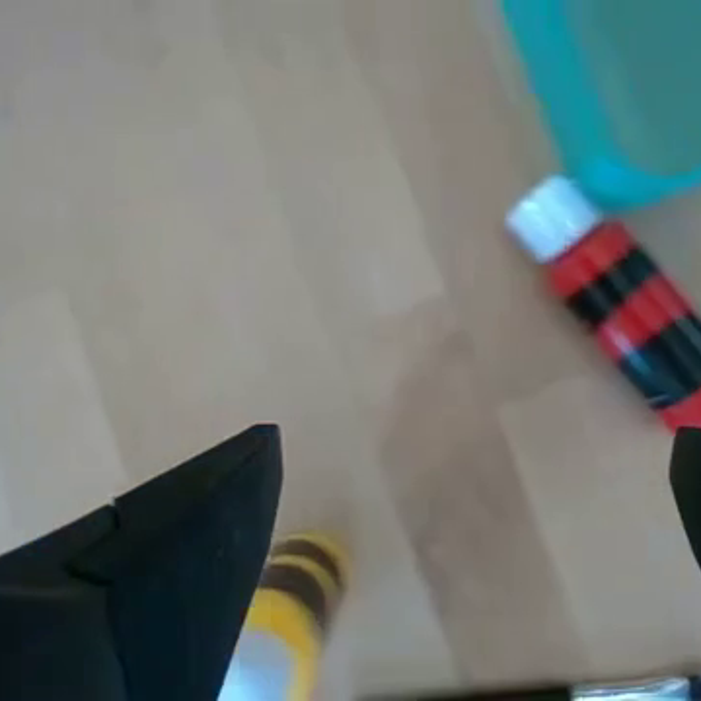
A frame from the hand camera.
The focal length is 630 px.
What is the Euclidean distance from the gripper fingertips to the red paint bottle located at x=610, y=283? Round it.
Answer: 13 cm
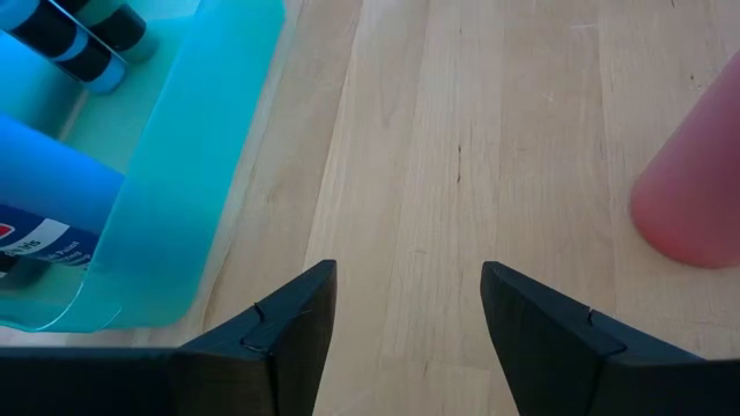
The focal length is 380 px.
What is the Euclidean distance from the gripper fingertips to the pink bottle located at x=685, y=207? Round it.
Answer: 10 cm
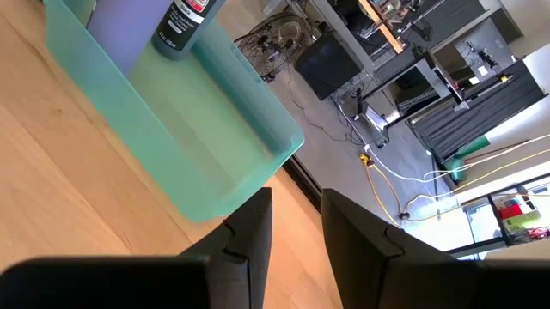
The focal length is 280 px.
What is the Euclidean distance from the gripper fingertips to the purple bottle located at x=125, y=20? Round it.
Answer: 22 cm
